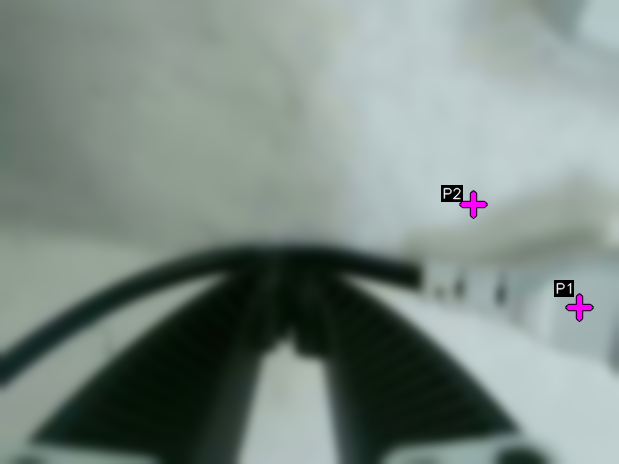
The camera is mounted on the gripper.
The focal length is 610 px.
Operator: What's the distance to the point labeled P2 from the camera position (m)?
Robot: Approx. 0.139 m.
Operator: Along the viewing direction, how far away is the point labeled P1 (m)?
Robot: Approx. 0.130 m.
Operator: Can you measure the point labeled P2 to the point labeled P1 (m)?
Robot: Approx. 0.031 m.
